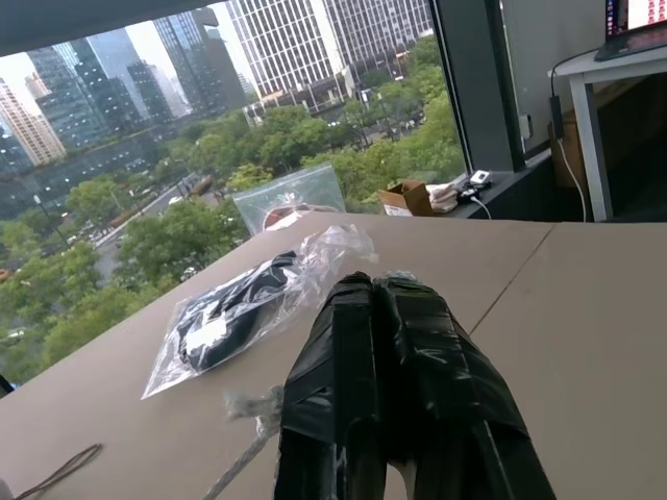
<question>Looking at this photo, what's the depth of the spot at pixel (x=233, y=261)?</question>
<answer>783mm</answer>
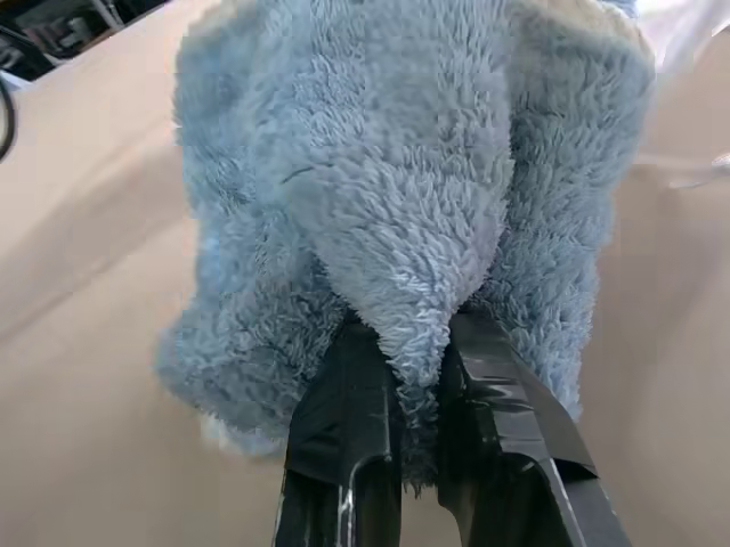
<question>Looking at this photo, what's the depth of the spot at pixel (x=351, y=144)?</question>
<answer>70mm</answer>
